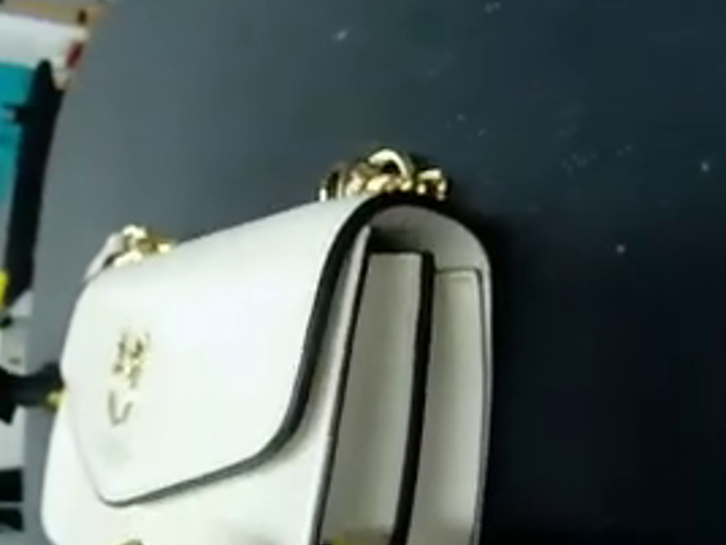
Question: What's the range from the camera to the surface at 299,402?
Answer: 4.3 in

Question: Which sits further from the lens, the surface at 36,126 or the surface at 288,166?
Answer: the surface at 36,126

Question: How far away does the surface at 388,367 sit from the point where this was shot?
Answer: 4.8 in

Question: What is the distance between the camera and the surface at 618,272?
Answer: 4.4 in

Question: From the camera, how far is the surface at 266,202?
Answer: 8.9 in

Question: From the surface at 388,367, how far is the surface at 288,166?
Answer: 4.6 in

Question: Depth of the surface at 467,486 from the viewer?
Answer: 4.7 in

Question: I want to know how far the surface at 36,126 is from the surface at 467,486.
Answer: 58.7 in

